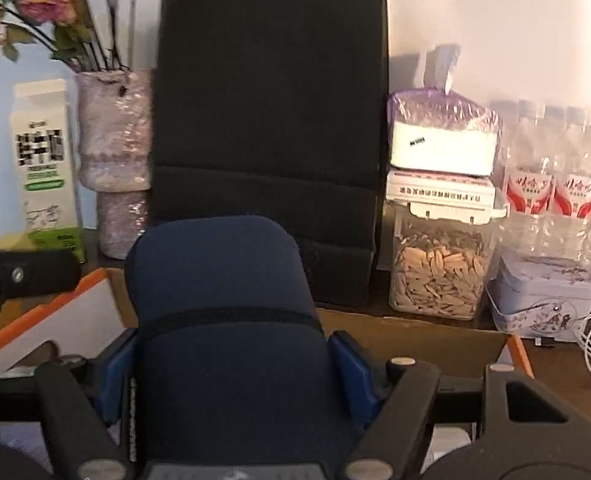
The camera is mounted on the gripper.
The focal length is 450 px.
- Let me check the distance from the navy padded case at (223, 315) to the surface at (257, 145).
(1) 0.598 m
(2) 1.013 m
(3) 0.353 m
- (3) 0.353 m
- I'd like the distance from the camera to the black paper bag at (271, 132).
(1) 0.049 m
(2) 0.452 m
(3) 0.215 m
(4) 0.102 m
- (2) 0.452 m
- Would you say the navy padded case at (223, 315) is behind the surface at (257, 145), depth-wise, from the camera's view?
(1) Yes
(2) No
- (2) No
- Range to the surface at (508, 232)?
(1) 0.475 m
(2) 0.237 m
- (1) 0.475 m
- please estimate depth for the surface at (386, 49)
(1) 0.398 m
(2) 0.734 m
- (1) 0.398 m
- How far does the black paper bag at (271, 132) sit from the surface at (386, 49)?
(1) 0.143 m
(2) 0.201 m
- (1) 0.143 m
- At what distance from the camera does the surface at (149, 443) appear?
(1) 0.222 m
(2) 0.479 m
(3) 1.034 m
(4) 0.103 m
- (4) 0.103 m
